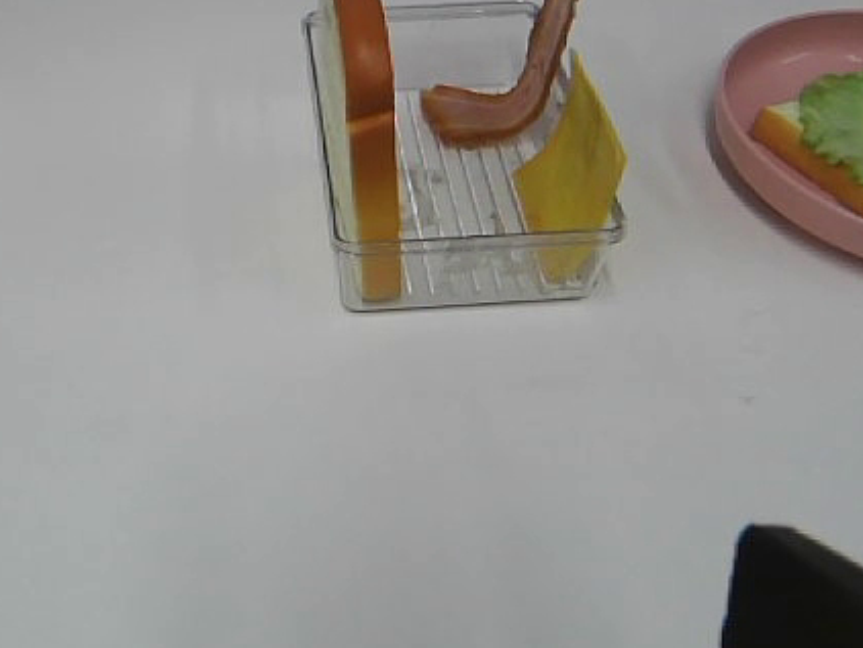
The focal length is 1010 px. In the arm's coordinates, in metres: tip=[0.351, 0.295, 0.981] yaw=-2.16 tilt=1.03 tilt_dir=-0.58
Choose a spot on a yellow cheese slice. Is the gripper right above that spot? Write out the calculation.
Yellow cheese slice: at (567, 182)
Where the gripper would land: below the picture
Gap right in the picture ≈ 0.121 m
Gap up in the picture ≈ 0.320 m
Picture right, in the arm's axes = (cos(yaw), sin(yaw)) = (cos(-2.16), sin(-2.16)) = (-0.556, -0.831)
Picture up, in the arm's axes = (-sin(yaw), cos(yaw)) = (0.831, -0.556)
Move = gap right × picture right + gap up × picture up = 0.121 × (-0.556, -0.831) + 0.320 × (0.831, -0.556) = (0.199, -0.278) m
New position = tip + move = (0.351, 0.295) + (0.199, -0.278) = (0.550, 0.017) m
Distance to move = √(0.199² + (-0.278)²) = 0.342 m
Lined up (within 0.02 m)? 0.342 ≥ 0.02, so no
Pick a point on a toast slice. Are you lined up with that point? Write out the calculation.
Toast slice: at (354, 66)
Where the gripper would land: below the picture
Gap right in the picture ≈ 0.013 m
Gap up in the picture ≈ 0.292 m
Picture right, in the arm's axes = (cos(yaw), sin(yaw)) = (cos(-2.16), sin(-2.16)) = (-0.556, -0.831)
Picture up, in the arm's axes = (-sin(yaw), cos(yaw)) = (0.831, -0.556)
Move = gap right × picture right + gap up × picture up = 0.013 × (-0.556, -0.831) + 0.292 × (0.831, -0.556) = (0.235, -0.173) m
New position = tip + move = (0.351, 0.295) + (0.235, -0.173) = (0.586, 0.122) m
Distance to move = √(0.235² + (-0.173)²) = 0.292 m
Lined up (within 0.02 m)? 0.292 ≥ 0.02, so no
